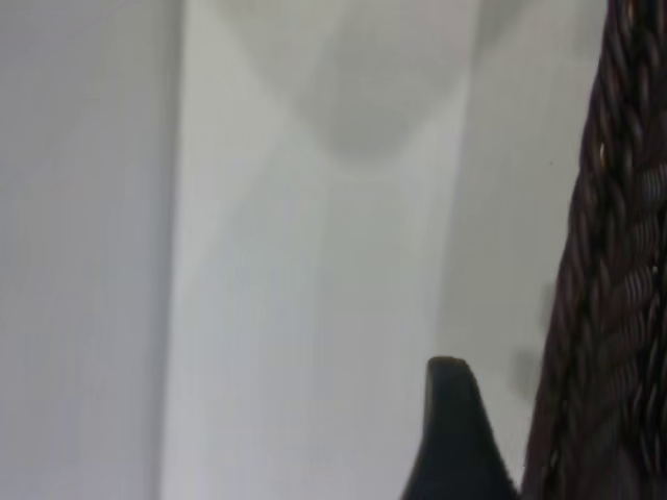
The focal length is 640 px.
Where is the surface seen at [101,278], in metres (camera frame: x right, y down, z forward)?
(-0.143, 0.013, 0.384)

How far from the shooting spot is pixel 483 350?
12.41 inches

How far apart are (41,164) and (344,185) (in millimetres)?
167

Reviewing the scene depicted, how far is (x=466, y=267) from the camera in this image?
0.316m

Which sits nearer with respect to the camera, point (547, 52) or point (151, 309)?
point (547, 52)

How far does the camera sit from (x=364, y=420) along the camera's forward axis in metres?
0.350

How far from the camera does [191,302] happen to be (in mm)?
404

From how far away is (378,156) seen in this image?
1.098 ft

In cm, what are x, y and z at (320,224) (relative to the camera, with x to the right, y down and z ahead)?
(-1.1, -1.8, 35.4)

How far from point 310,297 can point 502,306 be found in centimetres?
10.9

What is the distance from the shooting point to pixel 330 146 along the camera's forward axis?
13.69 inches

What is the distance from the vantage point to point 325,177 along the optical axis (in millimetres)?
350

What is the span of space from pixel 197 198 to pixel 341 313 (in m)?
0.120

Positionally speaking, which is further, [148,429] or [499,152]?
[148,429]

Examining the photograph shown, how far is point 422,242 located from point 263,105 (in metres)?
0.124

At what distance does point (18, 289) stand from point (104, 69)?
0.133 meters

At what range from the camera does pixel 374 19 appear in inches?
12.98

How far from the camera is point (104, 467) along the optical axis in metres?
0.408

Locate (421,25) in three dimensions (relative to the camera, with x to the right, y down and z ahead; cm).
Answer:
(4.0, -11.5, 31.8)

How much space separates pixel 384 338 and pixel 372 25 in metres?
0.163
